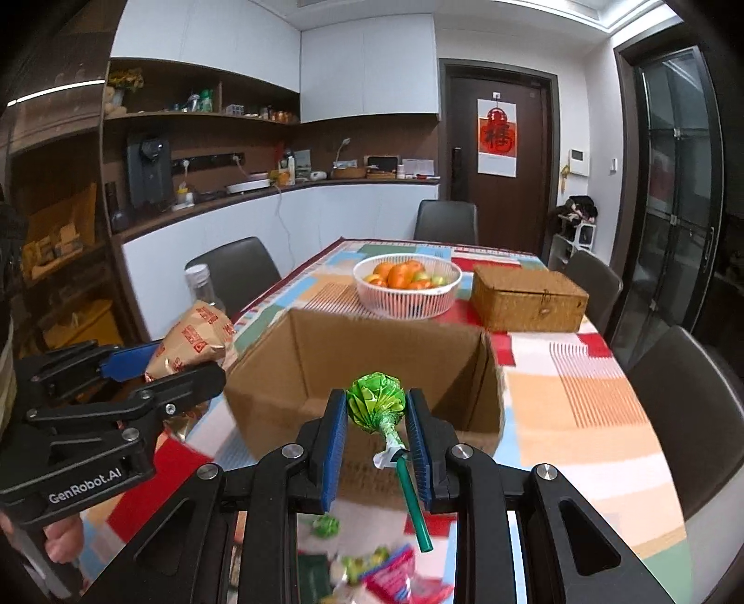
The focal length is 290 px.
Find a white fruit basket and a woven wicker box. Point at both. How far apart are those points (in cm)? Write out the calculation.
White fruit basket: pixel (386, 303), depth ≈ 59.9 cm
Woven wicker box: pixel (510, 298), depth ≈ 52.6 cm
Difference across the image ≈ 24.6 cm
Depth difference = 59.9 − 52.6 = 7.3 cm
Total distance = √(difference across the image² + depth difference²) = √(24.6² + 7.3²) = 25.7 cm
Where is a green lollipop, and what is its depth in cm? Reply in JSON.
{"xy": [375, 399], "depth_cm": 10.5}
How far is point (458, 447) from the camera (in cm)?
7.6
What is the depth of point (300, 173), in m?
2.13
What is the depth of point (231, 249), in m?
0.92
